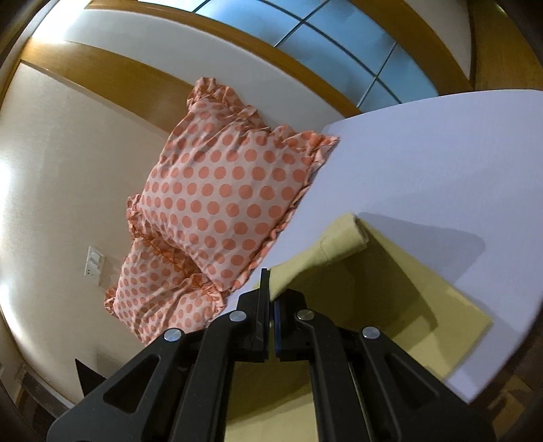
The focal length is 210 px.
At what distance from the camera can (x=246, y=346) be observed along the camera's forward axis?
0.211 feet

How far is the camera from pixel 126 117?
516mm

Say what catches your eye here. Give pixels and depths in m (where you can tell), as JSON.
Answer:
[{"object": "pants", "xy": [390, 282]}, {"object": "window", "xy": [333, 37]}, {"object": "sheet", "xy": [441, 163], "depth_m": 0.146}]

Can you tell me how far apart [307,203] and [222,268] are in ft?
0.785

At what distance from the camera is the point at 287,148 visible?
0.444m

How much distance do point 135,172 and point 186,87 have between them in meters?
0.317

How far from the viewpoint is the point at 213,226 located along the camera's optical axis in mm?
436

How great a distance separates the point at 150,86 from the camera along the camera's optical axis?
483 mm

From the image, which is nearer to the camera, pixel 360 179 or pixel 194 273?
pixel 360 179

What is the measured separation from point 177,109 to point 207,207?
350 millimetres

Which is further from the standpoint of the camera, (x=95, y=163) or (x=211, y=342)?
(x=95, y=163)

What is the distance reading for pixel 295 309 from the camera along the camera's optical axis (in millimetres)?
82

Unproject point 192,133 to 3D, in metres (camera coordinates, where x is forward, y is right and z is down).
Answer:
(0.453, -0.191, -0.213)

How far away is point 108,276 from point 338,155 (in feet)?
2.966

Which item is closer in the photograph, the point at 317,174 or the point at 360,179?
the point at 360,179

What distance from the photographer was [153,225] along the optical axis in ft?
1.749

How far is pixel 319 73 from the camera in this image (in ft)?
2.805

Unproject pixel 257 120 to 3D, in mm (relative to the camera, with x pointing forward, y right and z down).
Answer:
(534, -39, -277)
